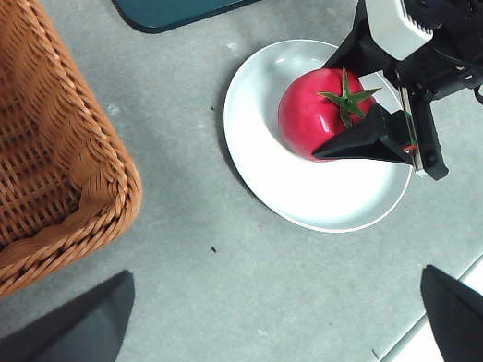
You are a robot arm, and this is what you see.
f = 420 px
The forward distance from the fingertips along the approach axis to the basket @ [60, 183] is 0.173 metres.
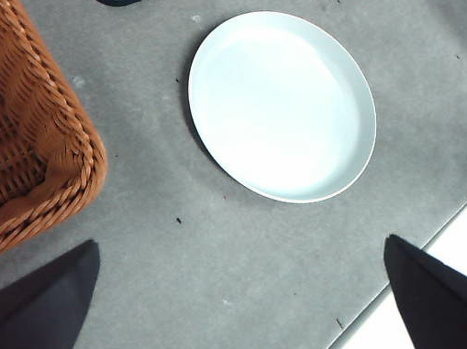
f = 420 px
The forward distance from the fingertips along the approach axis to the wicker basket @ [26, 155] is 0.174 metres.
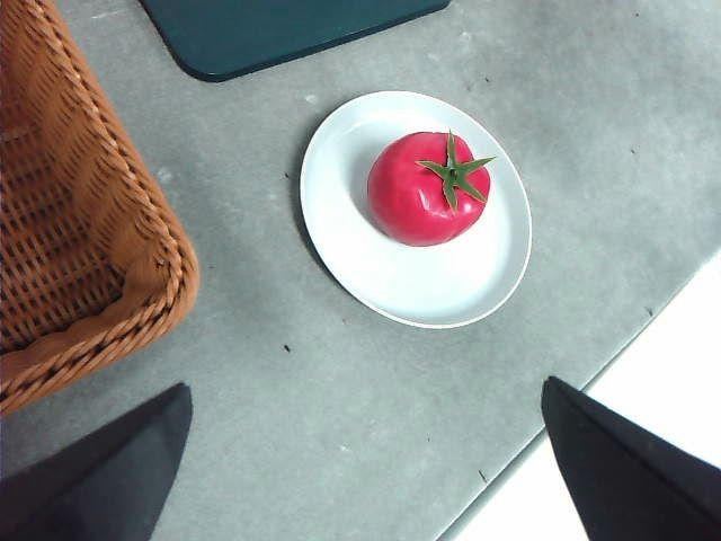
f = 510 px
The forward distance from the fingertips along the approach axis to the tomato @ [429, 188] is 0.220 metres.
